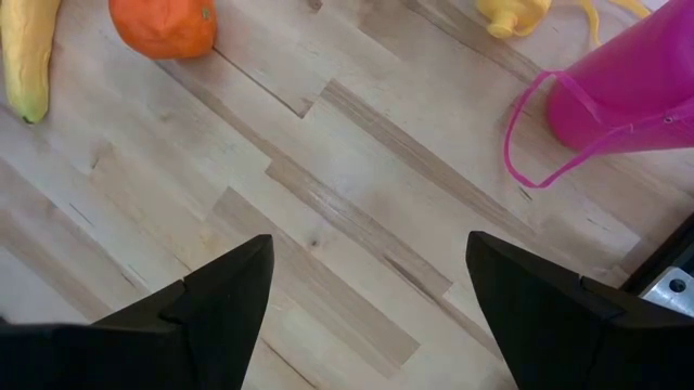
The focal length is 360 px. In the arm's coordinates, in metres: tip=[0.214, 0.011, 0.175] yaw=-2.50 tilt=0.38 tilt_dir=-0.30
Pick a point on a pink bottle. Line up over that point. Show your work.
Pink bottle: at (620, 101)
Spot straight below the gripper: (410, 202)
Gap right in the picture ≈ 0.107 m
Gap up in the picture ≈ 0.060 m
Picture right, in the arm's axes = (cos(yaw), sin(yaw)) = (cos(-2.50), sin(-2.50)) = (-0.801, -0.598)
Picture up, in the arm's axes = (-sin(yaw), cos(yaw)) = (0.598, -0.801)
Move = gap right × picture right + gap up × picture up = 0.107 × (-0.801, -0.598) + 0.060 × (0.598, -0.801) = (-0.050, -0.112) m
New position = tip + move = (0.214, 0.011) + (-0.050, -0.112) = (0.164, -0.101) m
Length of the move = √((-0.050)² + (-0.112)²) = 0.123 m
Lined up before moving (within 0.02 m)? 0.123 ≥ 0.02, so no
